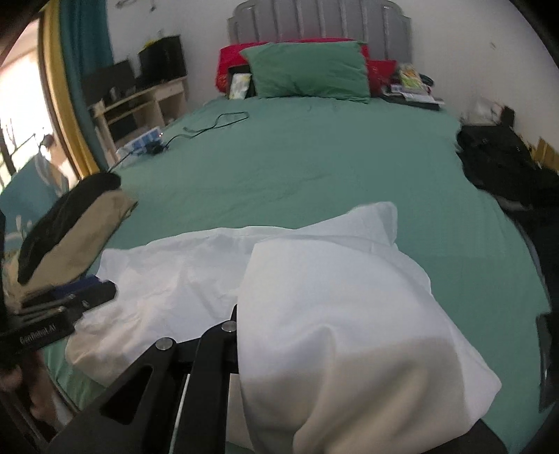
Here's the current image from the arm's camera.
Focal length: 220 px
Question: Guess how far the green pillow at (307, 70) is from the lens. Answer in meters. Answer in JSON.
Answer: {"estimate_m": 0.814}

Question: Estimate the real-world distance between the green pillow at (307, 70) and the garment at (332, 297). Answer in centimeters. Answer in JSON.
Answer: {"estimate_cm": 108.9}

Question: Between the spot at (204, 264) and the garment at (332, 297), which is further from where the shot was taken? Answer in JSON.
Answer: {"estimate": "spot at (204, 264)"}

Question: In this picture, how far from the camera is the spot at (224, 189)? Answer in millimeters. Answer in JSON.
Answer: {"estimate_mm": 377}

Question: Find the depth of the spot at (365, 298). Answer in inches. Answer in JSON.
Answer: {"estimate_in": 3.5}

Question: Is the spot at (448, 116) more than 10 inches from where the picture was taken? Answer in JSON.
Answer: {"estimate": true}

